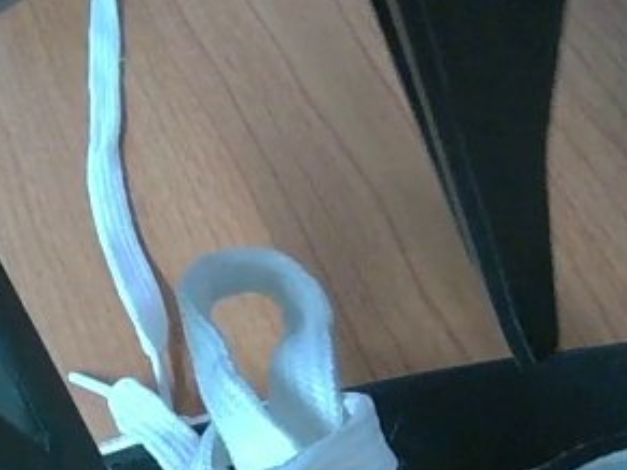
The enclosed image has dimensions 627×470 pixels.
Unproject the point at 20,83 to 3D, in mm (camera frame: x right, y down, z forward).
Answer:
(-93, -48, 268)

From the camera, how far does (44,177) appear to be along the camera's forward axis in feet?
0.813

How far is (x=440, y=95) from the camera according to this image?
0.089 metres

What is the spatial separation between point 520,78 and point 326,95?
0.484 ft

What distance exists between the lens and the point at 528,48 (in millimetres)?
87

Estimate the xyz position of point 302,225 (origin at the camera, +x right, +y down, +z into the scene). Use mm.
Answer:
(-3, -2, 217)

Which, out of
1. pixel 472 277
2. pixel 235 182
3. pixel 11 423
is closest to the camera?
pixel 11 423

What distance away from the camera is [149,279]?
21.8 centimetres

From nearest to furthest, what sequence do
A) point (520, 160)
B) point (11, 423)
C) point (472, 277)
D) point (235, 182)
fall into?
point (520, 160) < point (11, 423) < point (472, 277) < point (235, 182)

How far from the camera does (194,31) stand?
0.258 meters

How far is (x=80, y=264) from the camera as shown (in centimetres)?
23.0

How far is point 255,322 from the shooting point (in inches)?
8.19

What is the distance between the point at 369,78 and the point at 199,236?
6.1 centimetres

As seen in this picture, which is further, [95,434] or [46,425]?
[95,434]

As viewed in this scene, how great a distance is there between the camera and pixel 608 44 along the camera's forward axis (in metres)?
0.217

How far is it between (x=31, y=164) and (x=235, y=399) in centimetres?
16.1

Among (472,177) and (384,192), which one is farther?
(384,192)

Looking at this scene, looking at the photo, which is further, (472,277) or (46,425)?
(472,277)

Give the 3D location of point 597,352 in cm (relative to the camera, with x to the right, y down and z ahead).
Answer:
(5.0, 2.1, 15.3)

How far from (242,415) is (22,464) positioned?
34mm

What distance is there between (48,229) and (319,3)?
10.0 centimetres

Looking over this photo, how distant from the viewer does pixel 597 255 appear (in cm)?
19.3
